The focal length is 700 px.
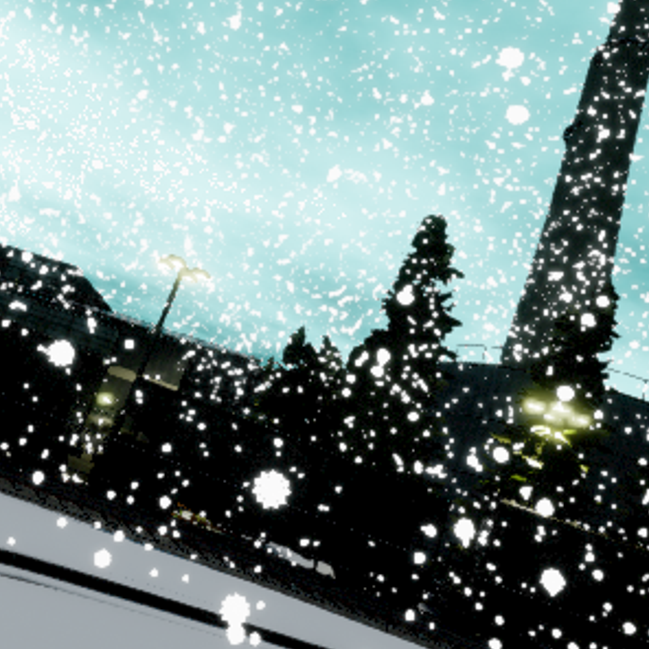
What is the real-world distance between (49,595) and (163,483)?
48.2ft

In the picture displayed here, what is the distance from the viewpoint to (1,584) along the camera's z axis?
8.93 meters

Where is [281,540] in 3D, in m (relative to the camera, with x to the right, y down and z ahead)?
(-1.67, 7.42, 24.81)

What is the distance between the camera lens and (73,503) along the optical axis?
18556 millimetres

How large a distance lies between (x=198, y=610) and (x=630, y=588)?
85.5ft

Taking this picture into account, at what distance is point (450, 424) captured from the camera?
41.4 metres

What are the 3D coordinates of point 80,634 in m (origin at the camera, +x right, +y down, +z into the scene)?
(-2.94, 3.66, 8.24)

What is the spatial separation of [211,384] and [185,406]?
1355 centimetres

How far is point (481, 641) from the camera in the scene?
25885 millimetres

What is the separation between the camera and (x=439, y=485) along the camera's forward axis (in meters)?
37.0

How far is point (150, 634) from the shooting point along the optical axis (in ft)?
31.6

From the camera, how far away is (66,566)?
10375 mm

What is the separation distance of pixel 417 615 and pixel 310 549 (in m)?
5.79

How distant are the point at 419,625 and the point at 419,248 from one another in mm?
21878

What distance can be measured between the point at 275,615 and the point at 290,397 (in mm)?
20309

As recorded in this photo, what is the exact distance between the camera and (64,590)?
9.97 m

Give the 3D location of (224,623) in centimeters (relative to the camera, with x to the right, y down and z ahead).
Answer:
(-177, 500, 1201)

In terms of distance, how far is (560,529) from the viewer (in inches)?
1036
